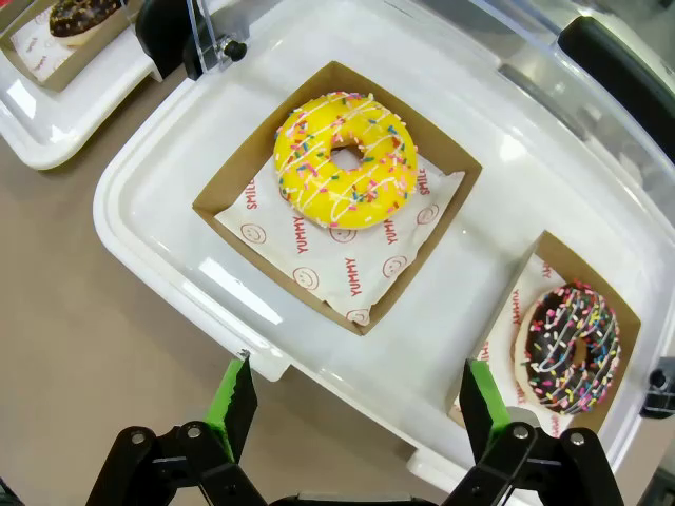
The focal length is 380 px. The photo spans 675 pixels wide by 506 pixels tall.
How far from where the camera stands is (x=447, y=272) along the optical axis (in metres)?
0.26

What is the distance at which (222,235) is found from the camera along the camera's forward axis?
0.23 meters

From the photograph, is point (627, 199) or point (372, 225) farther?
point (627, 199)

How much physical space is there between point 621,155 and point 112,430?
47.7cm

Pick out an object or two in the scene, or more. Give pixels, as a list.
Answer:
- yellow donut (345, 160)

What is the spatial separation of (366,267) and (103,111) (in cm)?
22.4

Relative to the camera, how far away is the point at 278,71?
273 mm

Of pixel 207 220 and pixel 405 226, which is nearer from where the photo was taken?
pixel 207 220

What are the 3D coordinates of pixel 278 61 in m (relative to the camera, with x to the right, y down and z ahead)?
(-0.047, -0.156, 0.274)

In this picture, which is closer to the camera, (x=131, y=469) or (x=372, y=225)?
(x=131, y=469)

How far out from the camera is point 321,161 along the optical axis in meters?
0.23

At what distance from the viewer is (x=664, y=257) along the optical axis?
0.29 meters

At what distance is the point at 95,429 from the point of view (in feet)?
0.73

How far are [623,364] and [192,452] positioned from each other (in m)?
0.30

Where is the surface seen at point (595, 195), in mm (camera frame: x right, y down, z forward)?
(226, -57, 286)

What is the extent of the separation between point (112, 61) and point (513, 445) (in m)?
0.37

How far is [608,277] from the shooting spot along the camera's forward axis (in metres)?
0.27

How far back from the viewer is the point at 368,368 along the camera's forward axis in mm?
243
